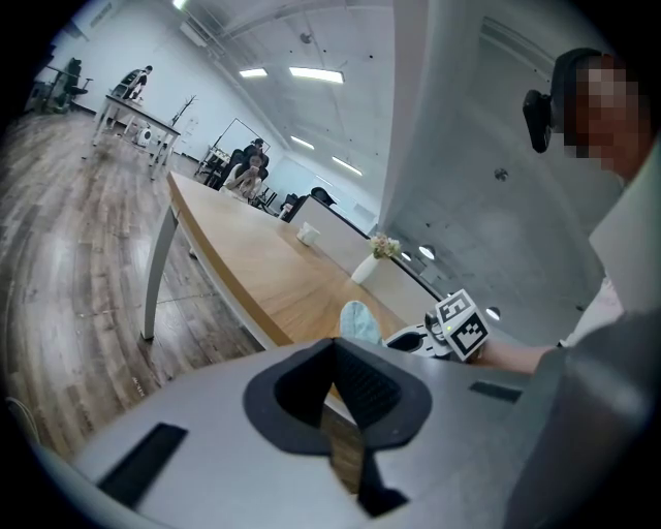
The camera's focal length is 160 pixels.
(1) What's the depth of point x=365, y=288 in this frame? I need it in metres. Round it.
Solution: around 0.9 m
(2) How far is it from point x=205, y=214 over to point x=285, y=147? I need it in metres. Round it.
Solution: around 6.5 m
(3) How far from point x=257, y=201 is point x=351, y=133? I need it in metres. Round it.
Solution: around 3.6 m
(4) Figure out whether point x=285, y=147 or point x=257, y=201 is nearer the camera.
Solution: point x=257, y=201
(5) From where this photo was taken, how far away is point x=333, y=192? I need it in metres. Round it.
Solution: around 5.1 m
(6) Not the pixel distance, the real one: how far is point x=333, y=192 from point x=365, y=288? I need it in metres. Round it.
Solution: around 5.0 m
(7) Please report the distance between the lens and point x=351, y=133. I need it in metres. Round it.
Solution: around 3.5 m
